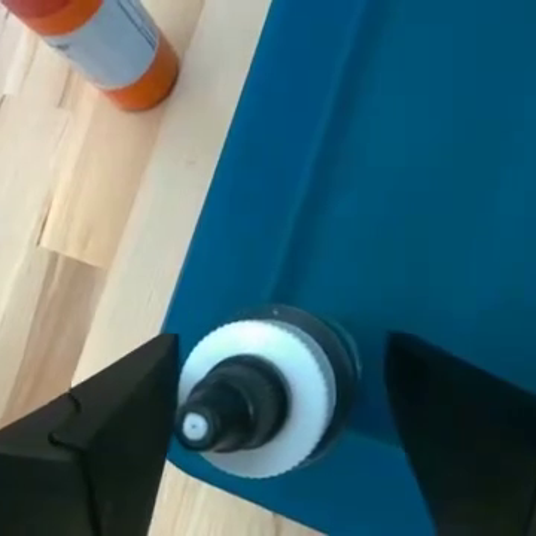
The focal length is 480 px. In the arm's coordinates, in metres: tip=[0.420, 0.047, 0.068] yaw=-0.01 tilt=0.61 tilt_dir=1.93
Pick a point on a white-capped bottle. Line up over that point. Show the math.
White-capped bottle: pixel (253, 393)
Going straight down, the gripper lands at: (286, 356)
Error right in the image ≈ 0.001 m
Error up in the image ≈ -0.008 m
Image right, in the arm's axes = (cos(yaw), sin(yaw)) = (cos(-0.01), sin(-0.01)) = (1.000, -0.010)
Image up, in the arm's axes = (-sin(yaw), cos(yaw)) = (0.010, 1.000)
Move = error right × image right + error up × image up = 0.001 × (1.000, -0.010) + (-0.008) × (0.010, 1.000) = (0.001, -0.008) m
New position = tip + move = (0.420, 0.047) + (0.001, -0.008) = (0.421, 0.039) m
Distance to move = √(0.001² + (-0.008)²) = 0.008 m
Lined up already (within 0.02 m)? 0.008 < 0.02, so yes
